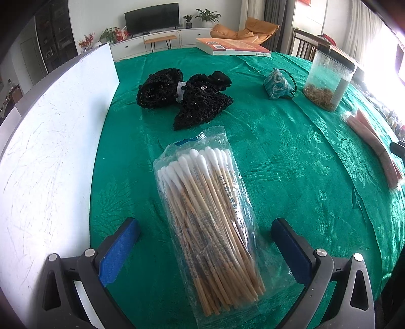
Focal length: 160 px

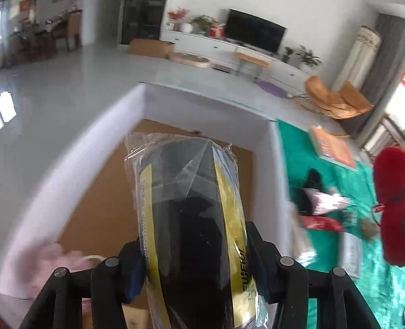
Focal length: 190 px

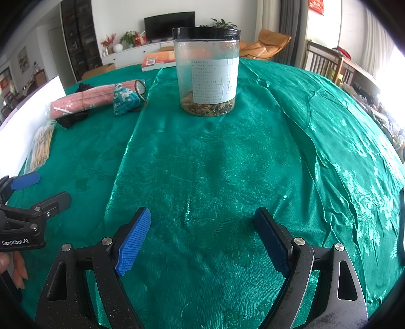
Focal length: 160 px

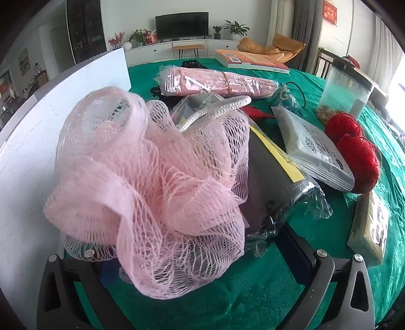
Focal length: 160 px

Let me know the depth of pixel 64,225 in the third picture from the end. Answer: 8.4 inches.
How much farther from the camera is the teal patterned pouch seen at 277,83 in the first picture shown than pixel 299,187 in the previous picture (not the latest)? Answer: 2.2 inches.
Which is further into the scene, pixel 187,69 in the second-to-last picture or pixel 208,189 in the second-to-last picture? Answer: Pixel 187,69 in the second-to-last picture.
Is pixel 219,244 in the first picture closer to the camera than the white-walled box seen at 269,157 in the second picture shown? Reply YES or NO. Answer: YES.
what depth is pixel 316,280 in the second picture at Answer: 2.4 inches.
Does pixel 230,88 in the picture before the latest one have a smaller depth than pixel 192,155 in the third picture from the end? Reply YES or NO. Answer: NO.
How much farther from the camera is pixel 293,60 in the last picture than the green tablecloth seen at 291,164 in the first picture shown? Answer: 61.5 inches.
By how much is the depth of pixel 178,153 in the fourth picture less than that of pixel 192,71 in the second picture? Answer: 82.7 inches.
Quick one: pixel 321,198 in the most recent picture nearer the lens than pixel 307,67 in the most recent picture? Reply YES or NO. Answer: YES.
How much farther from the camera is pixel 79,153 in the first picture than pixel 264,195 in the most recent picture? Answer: 1.5 inches.
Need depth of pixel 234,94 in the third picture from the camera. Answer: 7.7 inches.
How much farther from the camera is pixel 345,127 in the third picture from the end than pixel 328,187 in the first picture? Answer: 81.9 inches.
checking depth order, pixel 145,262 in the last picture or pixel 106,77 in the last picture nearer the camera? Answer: Pixel 145,262 in the last picture.
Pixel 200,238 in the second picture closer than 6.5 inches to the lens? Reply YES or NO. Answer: YES.
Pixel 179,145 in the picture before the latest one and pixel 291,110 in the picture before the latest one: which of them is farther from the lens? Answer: Pixel 291,110 in the picture before the latest one.
